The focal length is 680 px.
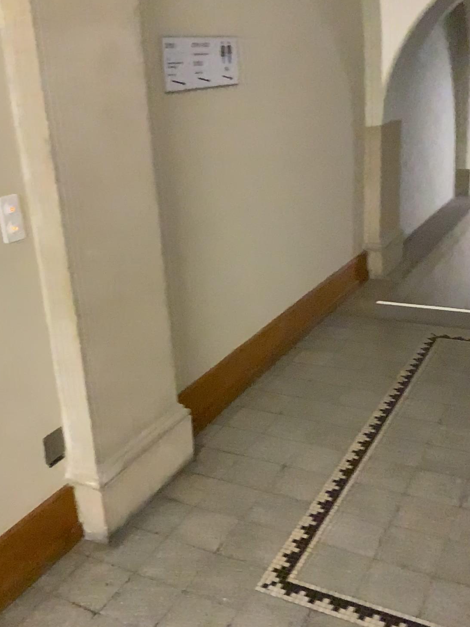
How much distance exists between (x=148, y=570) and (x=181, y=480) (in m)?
0.54

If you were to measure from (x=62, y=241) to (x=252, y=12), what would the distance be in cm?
184

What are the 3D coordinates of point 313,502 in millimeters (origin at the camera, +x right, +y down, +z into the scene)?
(300, 721, 2637)

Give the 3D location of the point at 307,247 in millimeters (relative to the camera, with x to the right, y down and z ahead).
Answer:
(454, -413, 4307)

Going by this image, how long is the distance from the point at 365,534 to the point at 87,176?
156 centimetres

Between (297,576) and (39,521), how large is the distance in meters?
0.90

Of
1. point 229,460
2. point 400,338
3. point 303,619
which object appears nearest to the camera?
point 303,619

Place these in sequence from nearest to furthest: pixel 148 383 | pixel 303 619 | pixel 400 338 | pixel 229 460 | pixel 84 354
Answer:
pixel 303 619 < pixel 84 354 < pixel 148 383 < pixel 229 460 < pixel 400 338

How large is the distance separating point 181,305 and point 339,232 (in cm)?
201

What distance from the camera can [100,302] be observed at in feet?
7.77

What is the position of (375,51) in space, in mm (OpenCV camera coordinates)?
(973, -1823, 4741)

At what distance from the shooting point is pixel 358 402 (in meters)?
3.39

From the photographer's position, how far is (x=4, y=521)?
2231 mm

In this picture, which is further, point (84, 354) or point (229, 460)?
point (229, 460)

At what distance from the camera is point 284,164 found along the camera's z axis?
389 cm

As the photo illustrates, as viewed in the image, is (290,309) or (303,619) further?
(290,309)

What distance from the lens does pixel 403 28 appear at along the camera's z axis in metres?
4.65

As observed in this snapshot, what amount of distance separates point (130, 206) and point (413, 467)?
155 centimetres

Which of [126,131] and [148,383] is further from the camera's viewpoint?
[148,383]

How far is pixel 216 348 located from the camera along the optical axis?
3420 mm

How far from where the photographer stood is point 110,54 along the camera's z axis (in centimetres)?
225

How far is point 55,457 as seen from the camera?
242cm

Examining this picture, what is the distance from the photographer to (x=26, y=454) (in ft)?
7.53
